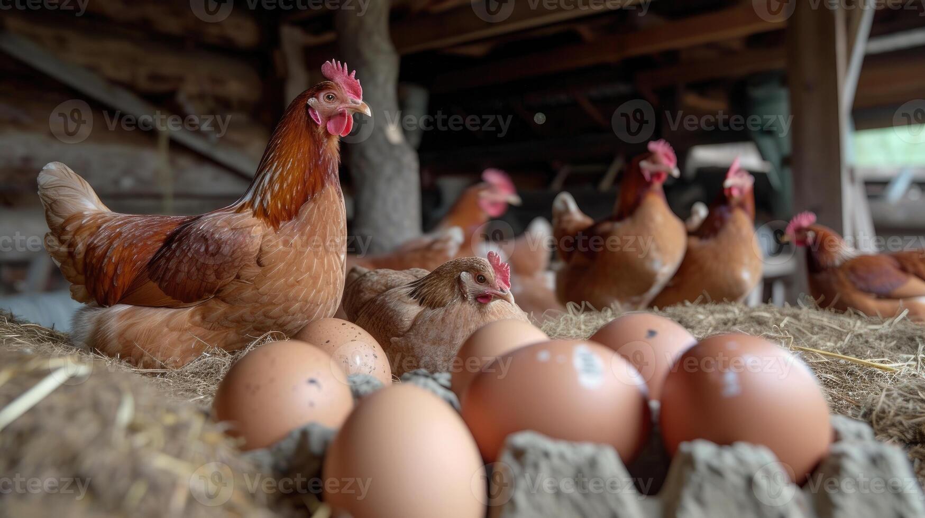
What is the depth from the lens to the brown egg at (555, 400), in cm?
27.8
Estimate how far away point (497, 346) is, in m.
0.327
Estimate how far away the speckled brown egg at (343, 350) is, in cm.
37.2
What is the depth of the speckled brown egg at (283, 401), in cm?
29.3
